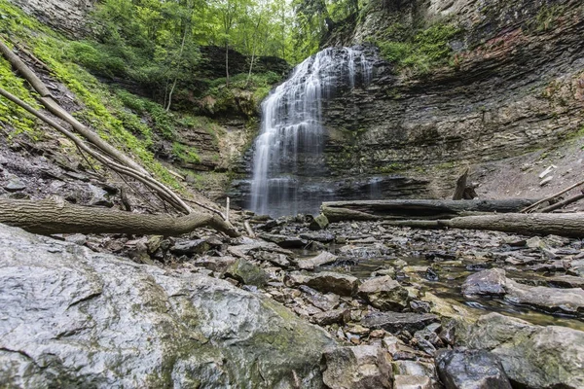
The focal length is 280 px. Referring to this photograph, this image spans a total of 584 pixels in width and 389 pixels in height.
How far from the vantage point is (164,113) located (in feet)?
50.7

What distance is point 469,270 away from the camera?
3.36 m

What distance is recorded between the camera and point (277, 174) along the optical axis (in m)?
15.8

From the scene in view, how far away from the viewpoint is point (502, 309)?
2.24 meters

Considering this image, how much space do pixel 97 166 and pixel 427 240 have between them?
21.1ft

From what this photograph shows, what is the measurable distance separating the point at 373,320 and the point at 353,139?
1457 cm

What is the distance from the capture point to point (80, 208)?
2.22m

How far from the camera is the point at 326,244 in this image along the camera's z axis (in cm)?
548

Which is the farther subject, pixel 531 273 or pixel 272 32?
pixel 272 32

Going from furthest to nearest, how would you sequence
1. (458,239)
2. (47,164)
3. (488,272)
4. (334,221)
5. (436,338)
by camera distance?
(334,221) > (458,239) > (47,164) > (488,272) > (436,338)

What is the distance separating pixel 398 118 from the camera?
15062 millimetres

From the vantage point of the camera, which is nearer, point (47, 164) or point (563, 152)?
point (47, 164)

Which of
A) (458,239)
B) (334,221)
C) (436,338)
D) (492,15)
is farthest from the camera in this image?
(492,15)

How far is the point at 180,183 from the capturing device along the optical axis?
447 inches

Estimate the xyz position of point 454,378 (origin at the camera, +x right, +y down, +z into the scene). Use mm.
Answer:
(709, 807, 1209)

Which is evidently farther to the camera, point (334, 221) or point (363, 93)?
point (363, 93)

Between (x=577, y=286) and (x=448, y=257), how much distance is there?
1.51 meters

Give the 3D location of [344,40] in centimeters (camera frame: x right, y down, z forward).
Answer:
(411, -1218, 2181)

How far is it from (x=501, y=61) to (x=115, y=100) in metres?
17.7

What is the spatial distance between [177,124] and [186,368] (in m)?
17.1

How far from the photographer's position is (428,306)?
228cm

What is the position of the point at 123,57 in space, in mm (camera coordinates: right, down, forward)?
(-9180, -7434, 15016)

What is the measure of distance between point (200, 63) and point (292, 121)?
8.46 metres
